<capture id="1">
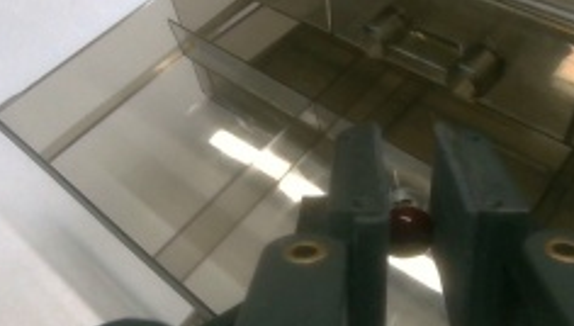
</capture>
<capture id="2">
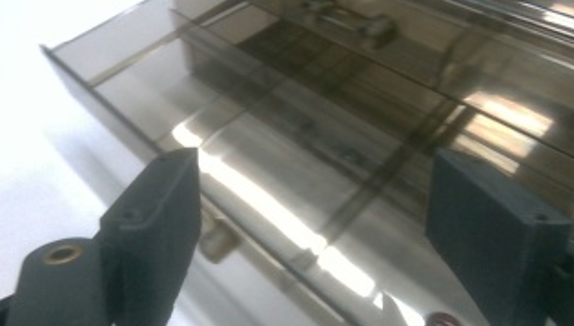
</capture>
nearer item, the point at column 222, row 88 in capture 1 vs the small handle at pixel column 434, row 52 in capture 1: The small handle at pixel column 434, row 52 in capture 1
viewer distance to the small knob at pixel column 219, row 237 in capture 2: 12.9 centimeters
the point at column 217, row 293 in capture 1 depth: 19.2 centimeters
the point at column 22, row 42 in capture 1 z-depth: 30.0 centimeters
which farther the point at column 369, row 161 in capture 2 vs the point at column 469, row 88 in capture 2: The point at column 369, row 161 in capture 2
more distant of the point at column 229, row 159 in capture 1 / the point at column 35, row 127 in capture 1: The point at column 229, row 159 in capture 1
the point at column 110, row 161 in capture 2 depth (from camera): 21.3 centimeters
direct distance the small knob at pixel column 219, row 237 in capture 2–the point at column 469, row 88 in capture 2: 9.6 centimeters
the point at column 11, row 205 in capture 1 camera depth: 23.0 centimeters
